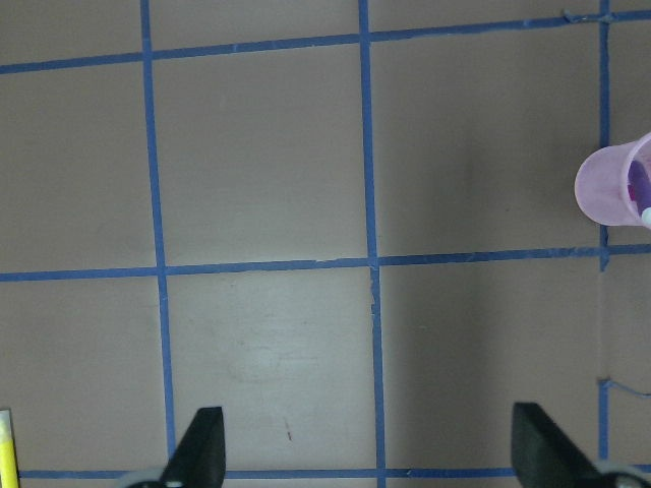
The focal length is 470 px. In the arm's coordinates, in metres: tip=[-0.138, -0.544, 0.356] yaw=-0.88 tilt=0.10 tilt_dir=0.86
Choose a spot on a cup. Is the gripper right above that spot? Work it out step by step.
Cup: at (605, 193)
Going straight down, the gripper lands at: (348, 294)
Error right in the image ≈ 0.236 m
Error up in the image ≈ 0.098 m
Image right, in the arm's axes = (cos(yaw), sin(yaw)) = (cos(-0.88), sin(-0.88)) = (0.637, -0.771)
Image up, in the arm's axes = (-sin(yaw), cos(yaw)) = (0.771, 0.637)
Move = error right × image right + error up × image up = 0.236 × (0.637, -0.771) + 0.098 × (0.771, 0.637) = (0.226, -0.120) m
New position = tip + move = (-0.138, -0.544) + (0.226, -0.120) = (0.088, -0.664) m
Distance to move = √(0.226² + (-0.120)²) = 0.256 m
Lined up (within 0.02 m)? 0.256 ≥ 0.02, so no
